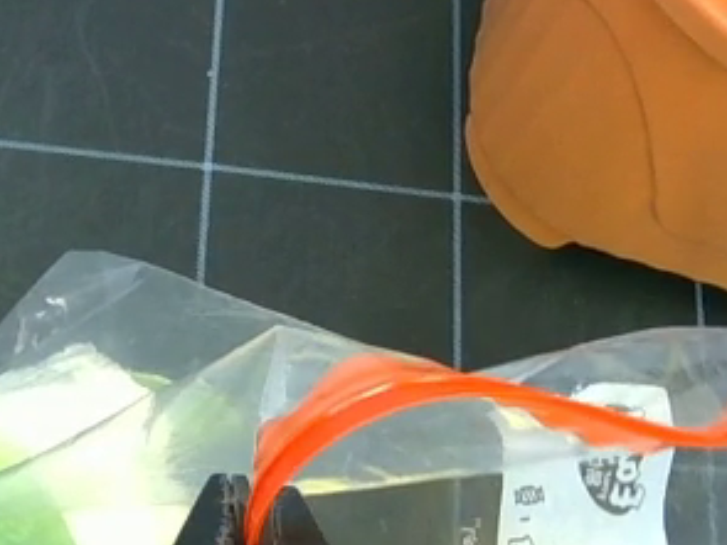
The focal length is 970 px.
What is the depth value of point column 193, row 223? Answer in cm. 37.9 centimetres.
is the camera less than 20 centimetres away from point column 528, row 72 No.
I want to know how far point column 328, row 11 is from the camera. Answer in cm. 42.8 centimetres.
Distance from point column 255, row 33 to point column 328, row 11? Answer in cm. 3.5 centimetres.
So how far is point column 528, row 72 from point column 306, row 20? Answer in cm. 11.8 centimetres.
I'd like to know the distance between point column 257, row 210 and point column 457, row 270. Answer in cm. 8.4 centimetres.
